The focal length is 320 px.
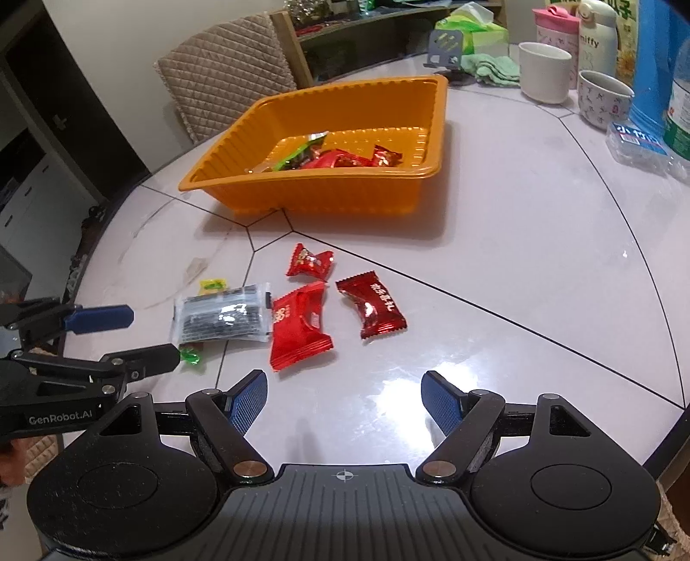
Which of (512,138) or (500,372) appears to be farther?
(512,138)

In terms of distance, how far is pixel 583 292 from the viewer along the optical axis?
0.203m

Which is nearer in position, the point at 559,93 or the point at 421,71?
the point at 559,93

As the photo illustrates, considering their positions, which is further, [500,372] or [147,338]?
[147,338]

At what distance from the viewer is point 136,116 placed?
0.992 m

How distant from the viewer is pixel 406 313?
0.236m

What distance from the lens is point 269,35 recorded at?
31.81 inches

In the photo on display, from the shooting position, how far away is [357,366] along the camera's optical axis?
0.739 feet

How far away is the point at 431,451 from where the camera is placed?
181mm

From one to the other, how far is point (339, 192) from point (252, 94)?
985mm

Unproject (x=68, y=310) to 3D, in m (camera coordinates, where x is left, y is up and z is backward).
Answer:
(0.194, -0.008, -0.163)

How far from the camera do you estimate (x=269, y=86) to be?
952mm

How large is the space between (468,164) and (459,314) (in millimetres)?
185

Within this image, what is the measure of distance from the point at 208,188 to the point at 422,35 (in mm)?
1210

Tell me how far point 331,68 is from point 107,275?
49.00 inches

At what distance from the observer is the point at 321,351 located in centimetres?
22.1

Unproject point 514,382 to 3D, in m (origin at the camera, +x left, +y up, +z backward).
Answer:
(-0.112, -0.056, -0.188)

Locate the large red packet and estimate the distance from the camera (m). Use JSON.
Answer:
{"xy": [298, 324], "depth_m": 0.223}
